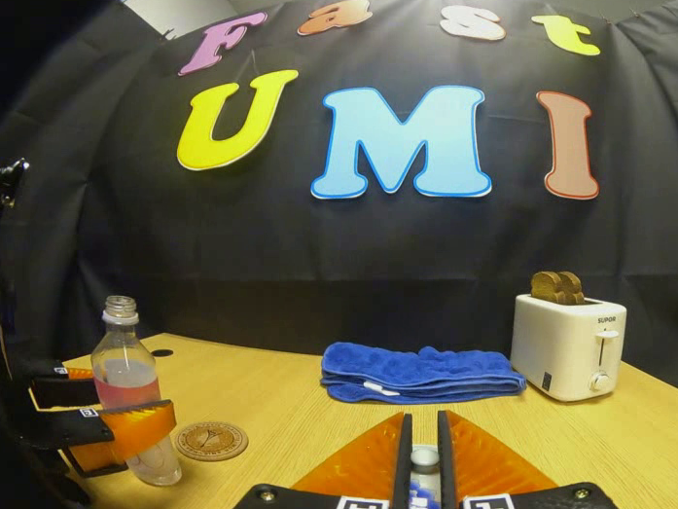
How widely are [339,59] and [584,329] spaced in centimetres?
90.6

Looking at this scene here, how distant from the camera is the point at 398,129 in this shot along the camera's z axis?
63.5cm

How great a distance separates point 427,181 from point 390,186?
77 millimetres

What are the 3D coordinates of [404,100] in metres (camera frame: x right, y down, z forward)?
(0.128, -0.417, 0.645)

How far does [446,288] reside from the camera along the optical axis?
58.9 cm

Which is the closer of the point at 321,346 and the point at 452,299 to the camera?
the point at 452,299

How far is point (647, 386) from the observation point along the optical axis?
27.4cm

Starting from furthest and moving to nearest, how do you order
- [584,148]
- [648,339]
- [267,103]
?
[267,103], [584,148], [648,339]

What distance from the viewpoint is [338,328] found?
0.64 m

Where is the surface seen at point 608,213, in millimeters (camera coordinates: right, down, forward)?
(614, -132, 518)

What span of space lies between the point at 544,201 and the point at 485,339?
0.37 m

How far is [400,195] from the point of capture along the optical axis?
2.040ft

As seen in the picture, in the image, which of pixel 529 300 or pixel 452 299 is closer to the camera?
pixel 529 300

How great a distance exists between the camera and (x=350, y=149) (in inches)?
25.90

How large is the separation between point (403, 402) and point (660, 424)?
1.248 feet

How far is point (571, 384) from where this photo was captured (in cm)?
30.7

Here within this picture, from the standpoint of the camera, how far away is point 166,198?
2.523 feet

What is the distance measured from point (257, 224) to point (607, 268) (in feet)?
2.69

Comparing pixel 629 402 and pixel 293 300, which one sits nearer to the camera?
pixel 629 402

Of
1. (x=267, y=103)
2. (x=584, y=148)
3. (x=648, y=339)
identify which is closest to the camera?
(x=648, y=339)

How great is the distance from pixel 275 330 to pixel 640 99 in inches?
47.99

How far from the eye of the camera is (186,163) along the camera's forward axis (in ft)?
2.39

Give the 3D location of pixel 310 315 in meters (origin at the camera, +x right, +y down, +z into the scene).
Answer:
(-0.064, 0.147, 0.659)
